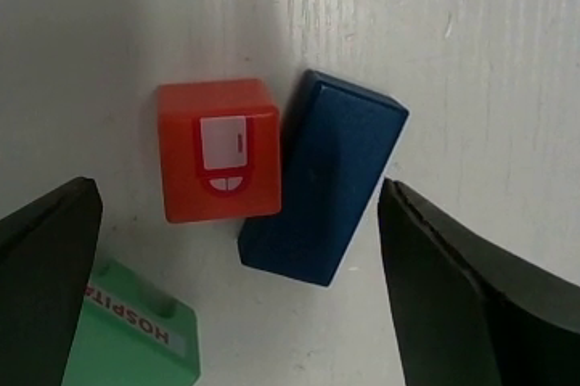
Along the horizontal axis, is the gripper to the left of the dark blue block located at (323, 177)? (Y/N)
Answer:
Y
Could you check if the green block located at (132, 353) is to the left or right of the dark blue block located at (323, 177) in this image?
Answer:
left
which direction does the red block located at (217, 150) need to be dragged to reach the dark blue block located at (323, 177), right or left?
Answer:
right
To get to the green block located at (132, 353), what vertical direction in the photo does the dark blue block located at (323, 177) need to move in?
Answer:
down
